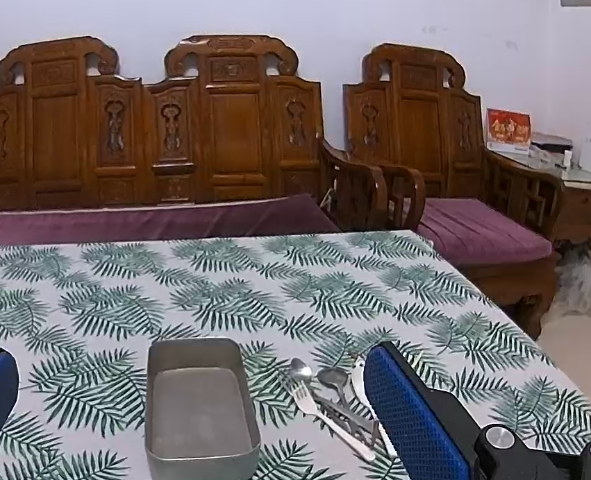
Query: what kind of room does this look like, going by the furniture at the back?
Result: It looks like a living room, with carved wooden seats against a pale wall.
Query: Has the spot at pixel (259, 315) got more than 1.4 metres of space between it and the camera?
Result: No.
Query: How much farther off is the leaf-print tablecloth at (121, 311) than the empty grey metal tray at (201, 413)? No need to be exact. Reply in plain English.
Result: It's 0.19 metres deeper.
Query: How far is the spot at pixel (203, 6) from where the picture was taken? No need to be exact. Reply in plain English.
Result: Depth: 1.47 metres.
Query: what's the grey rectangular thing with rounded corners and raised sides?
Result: It's an empty open tray or bin.
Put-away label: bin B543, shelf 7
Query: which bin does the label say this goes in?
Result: The label says bin B543.
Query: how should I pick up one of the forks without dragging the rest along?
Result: Grip it by the end of its handle and lift slowly, since the utensils are piled over each other.
Query: What is the distance between the camera and the spot at pixel (517, 357)? No need to be exact. Reply in plain English.
Result: Around 0.65 metres.
